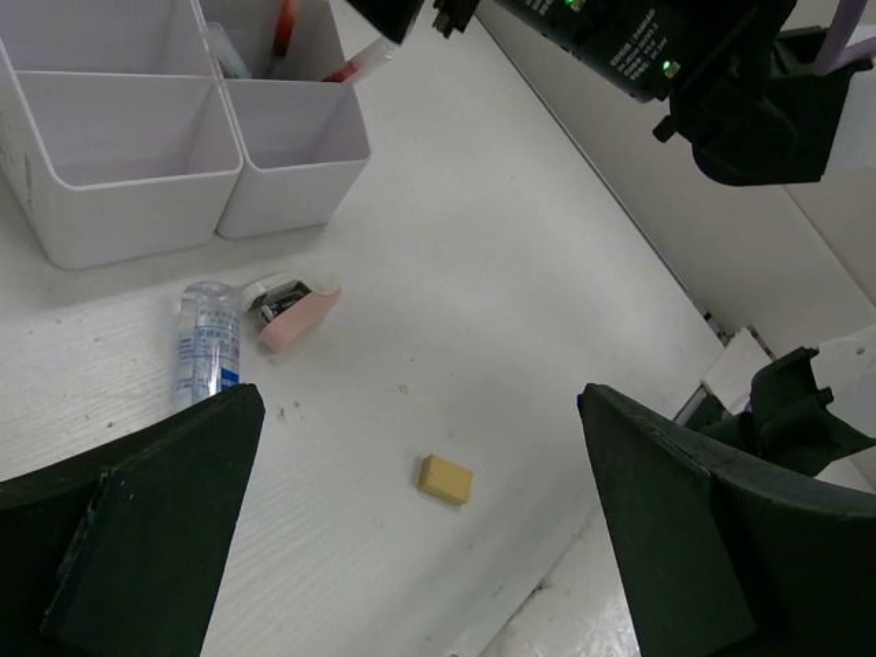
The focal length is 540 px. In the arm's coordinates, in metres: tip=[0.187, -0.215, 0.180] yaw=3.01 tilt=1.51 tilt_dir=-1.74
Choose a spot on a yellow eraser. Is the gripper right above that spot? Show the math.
Yellow eraser: pixel (445, 479)
Going straight down, the gripper lands at: (252, 538)
Offset right in the picture ≈ 0.112 m
Offset up in the picture ≈ 0.049 m
Picture right, in the arm's axes = (cos(yaw), sin(yaw)) = (cos(3.01), sin(3.01)) = (-0.991, 0.131)
Picture up, in the arm's axes = (-sin(yaw), cos(yaw)) = (-0.131, -0.991)
Move = offset right × picture right + offset up × picture up = 0.112 × (-0.991, 0.131) + 0.049 × (-0.131, -0.991) = (-0.117, -0.034) m
Target = tip + move = (0.187, -0.215) + (-0.117, -0.034) = (0.070, -0.249) m
Distance to move = √((-0.117)² + (-0.034)²) = 0.122 m
Lined up (within 0.02 m)? 0.122 ≥ 0.02, so no
